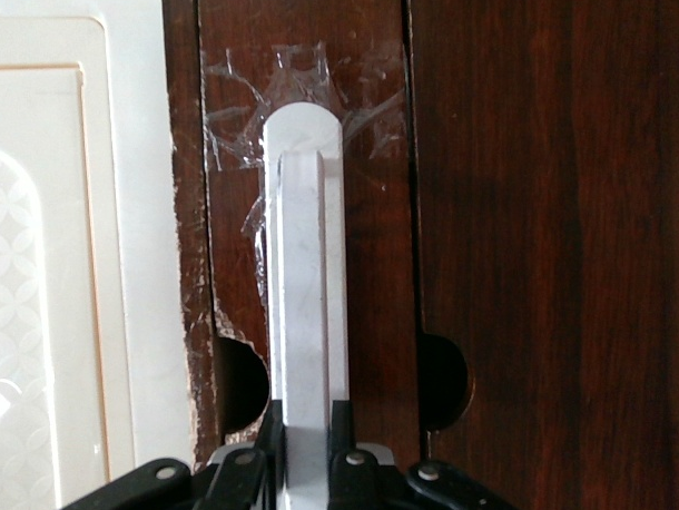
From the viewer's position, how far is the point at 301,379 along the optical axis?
0.138 m

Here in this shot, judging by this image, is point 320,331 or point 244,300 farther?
point 244,300

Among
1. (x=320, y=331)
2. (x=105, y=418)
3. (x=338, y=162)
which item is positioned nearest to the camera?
(x=320, y=331)

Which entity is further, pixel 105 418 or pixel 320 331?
pixel 105 418

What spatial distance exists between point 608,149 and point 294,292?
0.138 meters

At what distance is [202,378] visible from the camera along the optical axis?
0.172 m

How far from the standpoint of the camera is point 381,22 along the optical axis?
16.8cm

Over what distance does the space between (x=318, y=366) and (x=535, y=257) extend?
0.324 ft

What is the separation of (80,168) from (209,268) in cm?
7.3

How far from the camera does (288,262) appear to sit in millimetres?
139

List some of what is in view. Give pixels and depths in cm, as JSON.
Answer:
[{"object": "half-round notch", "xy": [240, 380], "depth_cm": 17.6}, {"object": "silver-white bar handle", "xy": [306, 291], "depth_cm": 13.9}, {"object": "cream panel", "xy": [78, 268], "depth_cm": 18.4}]

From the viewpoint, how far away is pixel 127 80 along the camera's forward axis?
0.592 ft

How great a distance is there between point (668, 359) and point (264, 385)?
16.7 centimetres

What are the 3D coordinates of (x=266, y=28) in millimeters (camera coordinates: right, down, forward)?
(-28, -87, 167)

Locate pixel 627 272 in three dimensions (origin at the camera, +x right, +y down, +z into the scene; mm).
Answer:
(117, 7, 175)

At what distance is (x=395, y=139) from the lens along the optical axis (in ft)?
0.556

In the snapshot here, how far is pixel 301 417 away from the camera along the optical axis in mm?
137

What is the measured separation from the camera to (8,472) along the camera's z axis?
0.617 feet
